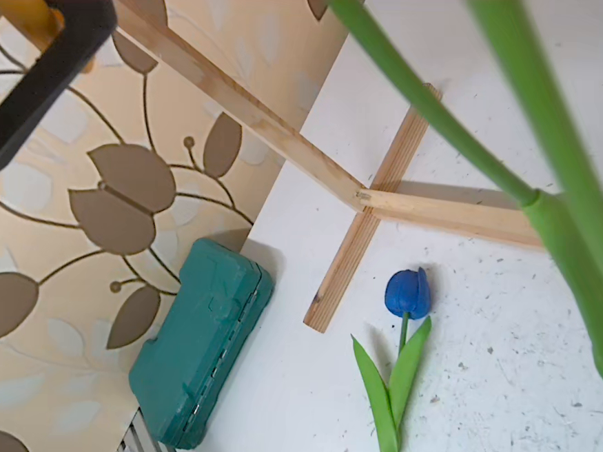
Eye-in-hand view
<question>What's the z-distance of the blue tulip near (x=409, y=362) from the camera? I need it in mm. Reply in plain English.</question>
<answer>Roughly 387 mm from the viewpoint.</answer>
<question>Which is further into the scene, the spot at (x=430, y=191) or the spot at (x=26, y=284)? Reply in plain English.</question>
<answer>The spot at (x=26, y=284), by depth.</answer>
<question>The spot at (x=322, y=239) or the spot at (x=220, y=152), farther from camera? Reply in plain English.</question>
<answer>The spot at (x=220, y=152) lies farther out.</answer>
<question>is the spot at (x=80, y=176) closer than 1100 mm to the camera
(yes/no)</question>
<answer>Yes</answer>
<question>Would the spot at (x=200, y=128) be farther from the viewpoint than the spot at (x=261, y=375)? (yes/no)</question>
<answer>Yes</answer>
<question>Give the 3D distance separating the blue tulip near (x=409, y=362) and the spot at (x=220, y=152). I need it in mm. Reply in plain English.</question>
<answer>That's roughly 441 mm.</answer>
<question>The spot at (x=26, y=284) to the spot at (x=322, y=239), how far? I need it in mm. Reply in plain English.</question>
<answer>Approximately 408 mm.</answer>
